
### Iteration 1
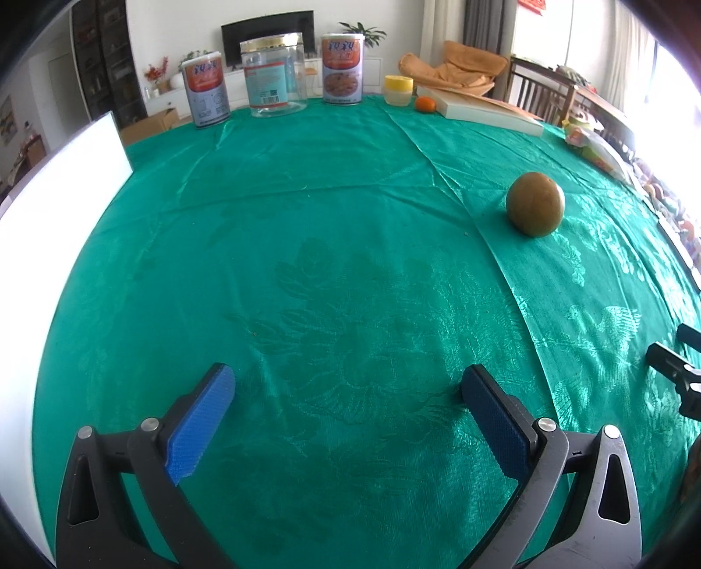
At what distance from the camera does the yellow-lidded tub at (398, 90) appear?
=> ~0.330 m
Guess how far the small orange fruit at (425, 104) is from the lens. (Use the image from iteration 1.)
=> ~0.320 m
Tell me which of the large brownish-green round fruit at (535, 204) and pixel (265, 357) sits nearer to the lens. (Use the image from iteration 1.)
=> pixel (265, 357)

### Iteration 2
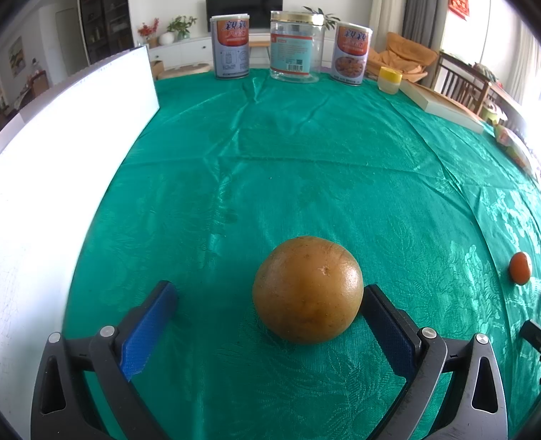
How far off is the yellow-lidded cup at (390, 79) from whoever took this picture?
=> ~0.310 m
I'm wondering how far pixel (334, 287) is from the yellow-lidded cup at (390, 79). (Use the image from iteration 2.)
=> ~0.425 m

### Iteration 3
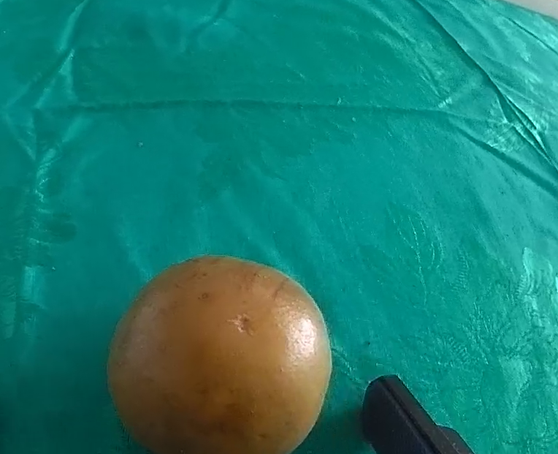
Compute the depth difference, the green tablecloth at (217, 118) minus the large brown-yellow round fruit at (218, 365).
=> ~0.101 m
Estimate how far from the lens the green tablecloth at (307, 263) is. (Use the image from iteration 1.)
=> ~0.151 m
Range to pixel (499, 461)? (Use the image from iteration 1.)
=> ~0.067 m
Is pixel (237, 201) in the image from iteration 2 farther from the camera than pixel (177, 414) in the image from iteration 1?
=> yes
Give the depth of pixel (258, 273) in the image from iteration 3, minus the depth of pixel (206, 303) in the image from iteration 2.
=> -0.020 m
